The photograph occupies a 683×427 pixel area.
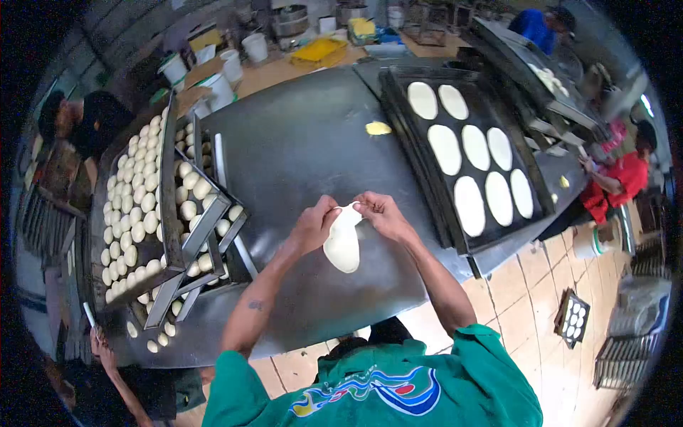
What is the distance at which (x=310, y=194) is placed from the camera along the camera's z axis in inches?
24.89

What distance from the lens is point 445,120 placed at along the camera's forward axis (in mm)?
576

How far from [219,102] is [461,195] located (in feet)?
5.073

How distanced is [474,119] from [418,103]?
0.206m

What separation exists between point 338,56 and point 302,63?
390 millimetres

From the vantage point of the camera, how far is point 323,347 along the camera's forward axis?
122.1cm

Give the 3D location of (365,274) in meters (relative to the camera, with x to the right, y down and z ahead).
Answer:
(0.052, 0.136, 0.552)

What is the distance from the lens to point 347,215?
0.586m

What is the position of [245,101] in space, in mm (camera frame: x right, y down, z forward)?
(-464, -559, 829)

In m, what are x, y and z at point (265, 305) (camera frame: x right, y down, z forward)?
(-0.143, 0.150, 0.356)

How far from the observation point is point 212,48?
5.072ft

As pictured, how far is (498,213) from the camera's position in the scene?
0.506 metres

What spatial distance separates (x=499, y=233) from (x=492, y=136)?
32.5cm

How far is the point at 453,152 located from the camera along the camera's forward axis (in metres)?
0.541

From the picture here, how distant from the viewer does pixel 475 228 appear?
0.500 metres

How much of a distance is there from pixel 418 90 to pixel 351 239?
1.708 feet

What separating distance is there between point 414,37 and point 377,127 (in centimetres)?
260.2

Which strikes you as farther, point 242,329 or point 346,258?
point 346,258

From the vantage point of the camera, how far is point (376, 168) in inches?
25.38
